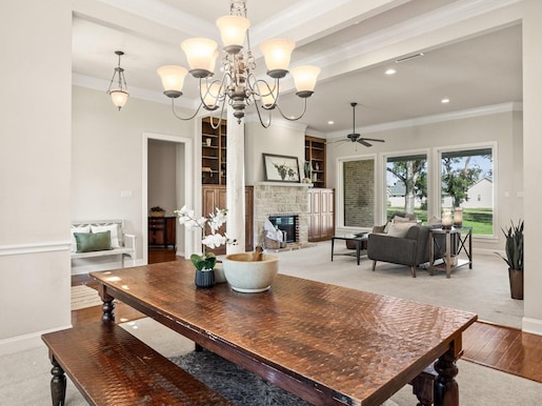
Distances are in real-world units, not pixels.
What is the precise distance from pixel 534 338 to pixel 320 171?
7.49 metres

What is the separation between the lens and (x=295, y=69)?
2.48m

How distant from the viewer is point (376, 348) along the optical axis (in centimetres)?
119

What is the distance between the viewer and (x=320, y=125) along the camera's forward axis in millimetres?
9075

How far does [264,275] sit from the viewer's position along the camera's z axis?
179 centimetres

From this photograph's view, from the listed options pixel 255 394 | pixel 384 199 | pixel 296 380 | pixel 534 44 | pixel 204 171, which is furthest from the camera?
pixel 384 199

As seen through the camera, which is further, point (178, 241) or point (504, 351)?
point (178, 241)

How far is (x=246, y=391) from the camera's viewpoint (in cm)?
209

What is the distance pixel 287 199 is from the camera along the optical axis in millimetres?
8531

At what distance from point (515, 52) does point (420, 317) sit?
4.56 m

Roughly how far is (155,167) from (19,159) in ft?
19.0

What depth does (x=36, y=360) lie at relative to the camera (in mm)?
2429

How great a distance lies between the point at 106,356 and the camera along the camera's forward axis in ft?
5.50

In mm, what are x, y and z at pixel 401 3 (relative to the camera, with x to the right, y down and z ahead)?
(1023, -1576, 2854)

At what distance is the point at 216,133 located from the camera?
7.29 m

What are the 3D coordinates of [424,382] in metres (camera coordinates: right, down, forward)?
(0.66, 0.77, 1.57)

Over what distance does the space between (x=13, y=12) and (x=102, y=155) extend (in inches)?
117

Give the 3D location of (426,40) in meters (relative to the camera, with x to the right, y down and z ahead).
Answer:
(1.54, -1.62, 3.62)

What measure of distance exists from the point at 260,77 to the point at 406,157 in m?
5.38

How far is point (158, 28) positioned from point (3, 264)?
2530 millimetres

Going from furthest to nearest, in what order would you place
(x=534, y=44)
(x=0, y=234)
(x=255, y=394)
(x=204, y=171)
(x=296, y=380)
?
(x=204, y=171)
(x=534, y=44)
(x=0, y=234)
(x=255, y=394)
(x=296, y=380)

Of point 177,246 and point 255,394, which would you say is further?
point 177,246

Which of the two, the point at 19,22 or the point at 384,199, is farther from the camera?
the point at 384,199
